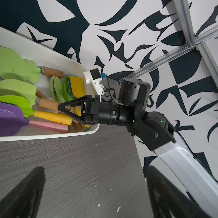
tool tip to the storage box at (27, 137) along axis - 0.138 m
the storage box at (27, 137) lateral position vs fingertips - 0.137 m to the left
